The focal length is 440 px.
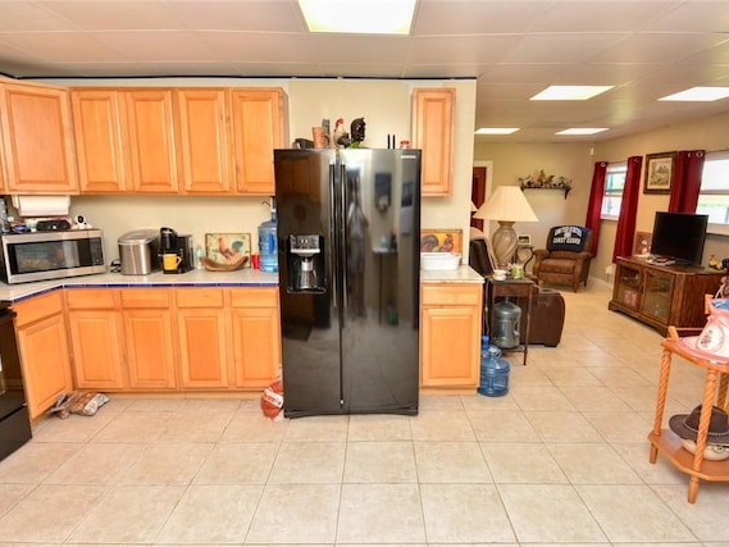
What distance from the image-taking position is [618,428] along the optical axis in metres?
2.80

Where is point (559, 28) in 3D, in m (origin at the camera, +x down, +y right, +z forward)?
(-1.36, 1.09, 2.41)

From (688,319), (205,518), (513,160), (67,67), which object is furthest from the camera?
(513,160)

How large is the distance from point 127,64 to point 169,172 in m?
0.78

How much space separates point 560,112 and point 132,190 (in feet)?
14.5

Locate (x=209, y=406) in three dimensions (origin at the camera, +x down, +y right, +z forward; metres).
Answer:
(0.96, -1.11, 3.16)

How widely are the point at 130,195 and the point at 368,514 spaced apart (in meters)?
2.94

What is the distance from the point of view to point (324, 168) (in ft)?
8.75

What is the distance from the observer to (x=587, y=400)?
126 inches

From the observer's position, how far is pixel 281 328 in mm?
2936

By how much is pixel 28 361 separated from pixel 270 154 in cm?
203

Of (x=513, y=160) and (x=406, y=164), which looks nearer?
(x=406, y=164)

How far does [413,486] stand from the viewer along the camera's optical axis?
88.7 inches

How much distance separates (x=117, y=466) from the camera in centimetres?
244

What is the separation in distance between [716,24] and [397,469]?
300 cm

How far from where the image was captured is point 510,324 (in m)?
3.90

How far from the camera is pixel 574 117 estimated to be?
5.15 metres

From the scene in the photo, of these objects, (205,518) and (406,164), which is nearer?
(205,518)

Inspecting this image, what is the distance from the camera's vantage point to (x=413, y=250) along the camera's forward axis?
109 inches

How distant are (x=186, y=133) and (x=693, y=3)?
309 centimetres

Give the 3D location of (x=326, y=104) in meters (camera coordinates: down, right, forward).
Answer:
(-1.33, -0.30, 3.43)

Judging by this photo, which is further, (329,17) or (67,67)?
(67,67)

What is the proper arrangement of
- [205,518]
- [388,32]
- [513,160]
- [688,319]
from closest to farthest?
[205,518]
[388,32]
[688,319]
[513,160]
